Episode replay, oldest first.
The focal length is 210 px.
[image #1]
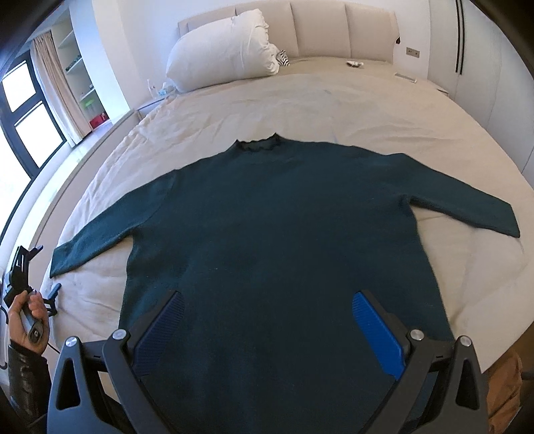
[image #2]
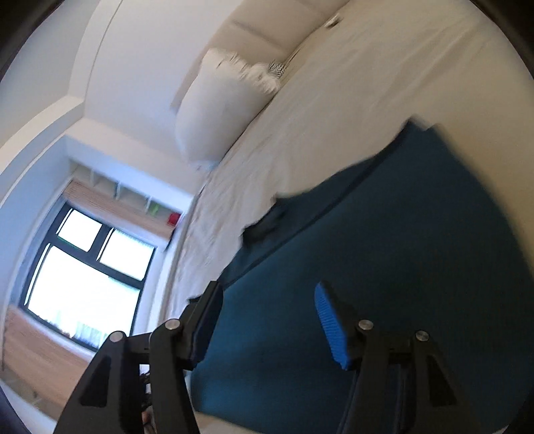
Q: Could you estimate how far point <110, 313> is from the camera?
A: 175 cm.
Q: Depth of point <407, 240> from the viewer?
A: 12 cm.
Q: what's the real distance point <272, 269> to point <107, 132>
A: 264 cm.
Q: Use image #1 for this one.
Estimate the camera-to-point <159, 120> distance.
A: 77 cm.
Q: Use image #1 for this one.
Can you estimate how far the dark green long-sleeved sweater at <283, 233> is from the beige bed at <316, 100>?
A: 61 cm.
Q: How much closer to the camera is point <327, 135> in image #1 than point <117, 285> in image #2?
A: 151 cm.
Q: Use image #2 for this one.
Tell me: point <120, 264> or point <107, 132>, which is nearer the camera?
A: Point <107, 132>.
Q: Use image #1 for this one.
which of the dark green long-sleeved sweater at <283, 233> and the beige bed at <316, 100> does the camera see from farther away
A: The beige bed.
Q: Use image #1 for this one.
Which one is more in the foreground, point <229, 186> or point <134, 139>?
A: Point <229, 186>.
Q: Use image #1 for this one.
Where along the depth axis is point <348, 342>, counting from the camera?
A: 18 cm.
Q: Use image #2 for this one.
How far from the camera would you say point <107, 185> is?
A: 204 cm.
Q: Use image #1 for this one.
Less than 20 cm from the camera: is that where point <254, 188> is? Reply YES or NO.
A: NO.
